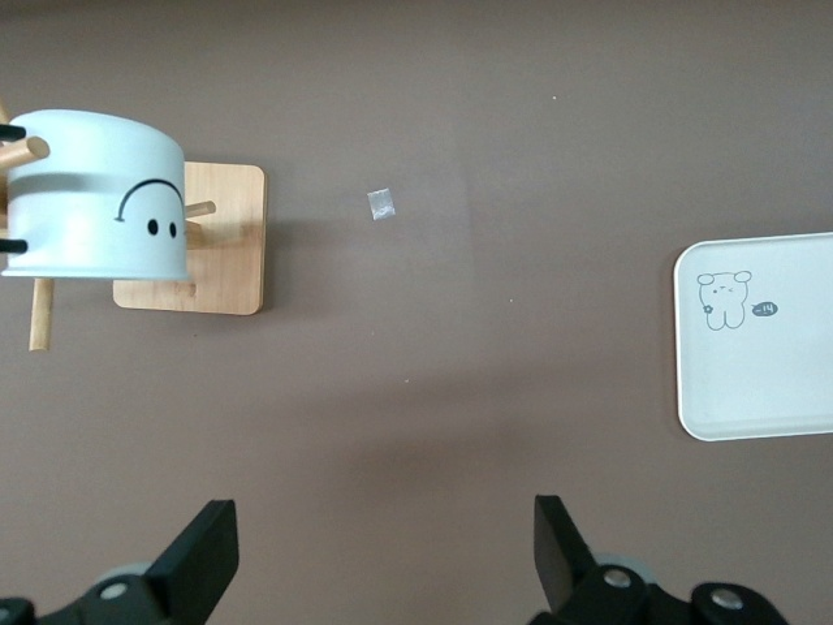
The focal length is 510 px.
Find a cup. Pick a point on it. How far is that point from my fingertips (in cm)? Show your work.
Where the fingertips would meet: pixel (389, 509), depth ≈ 16.4 cm
Cup: pixel (98, 195), depth ≈ 27.0 cm
Forward = object depth - fingertip depth = 27.0 - 16.4 = 10.6 cm
Right of the fingertips ≈ -16.4 cm
Down from the fingertips ≈ -12.8 cm
Distance = sqrt(forward^2 + right^2 + down^2) = sqrt(10.6^2 + (-16.4)^2 + (-12.8)^2) = 23.3 cm
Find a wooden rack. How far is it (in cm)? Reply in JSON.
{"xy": [229, 261], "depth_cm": 54.4}
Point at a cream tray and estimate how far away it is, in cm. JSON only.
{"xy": [767, 378], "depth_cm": 55.5}
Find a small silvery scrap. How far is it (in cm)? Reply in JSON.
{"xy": [382, 206], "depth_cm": 54.5}
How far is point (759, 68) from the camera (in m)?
0.533
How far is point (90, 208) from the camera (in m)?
0.269
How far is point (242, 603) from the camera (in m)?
0.579
